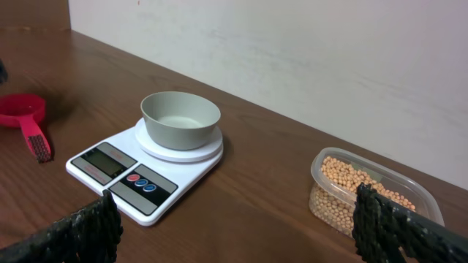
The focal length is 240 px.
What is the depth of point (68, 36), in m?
0.863
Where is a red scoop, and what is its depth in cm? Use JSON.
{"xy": [22, 106], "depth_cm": 38.5}
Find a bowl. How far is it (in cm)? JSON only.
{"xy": [180, 115], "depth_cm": 41.5}
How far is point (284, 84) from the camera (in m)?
0.620
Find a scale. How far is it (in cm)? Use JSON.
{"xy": [148, 172], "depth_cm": 32.1}
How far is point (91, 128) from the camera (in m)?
0.417
